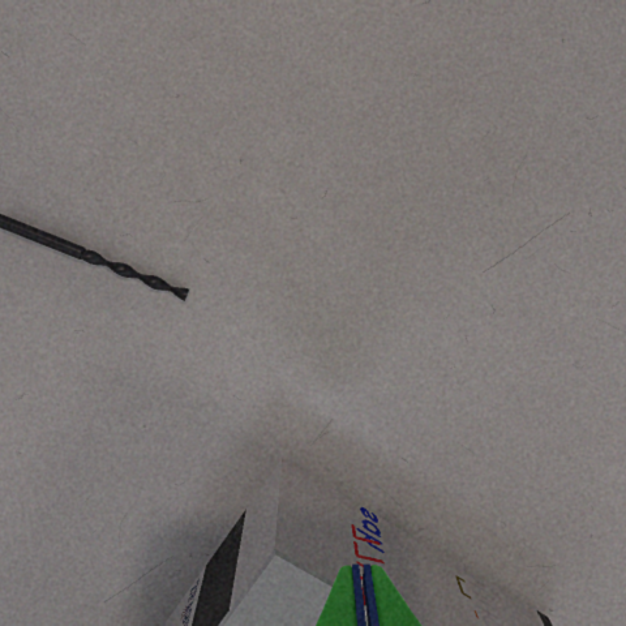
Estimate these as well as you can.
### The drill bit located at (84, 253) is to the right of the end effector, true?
no

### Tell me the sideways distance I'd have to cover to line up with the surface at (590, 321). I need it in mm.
right: 69 millimeters

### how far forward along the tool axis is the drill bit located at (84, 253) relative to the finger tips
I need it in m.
around 0.048 meters

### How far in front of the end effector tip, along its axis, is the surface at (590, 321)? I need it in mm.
around 53 millimeters

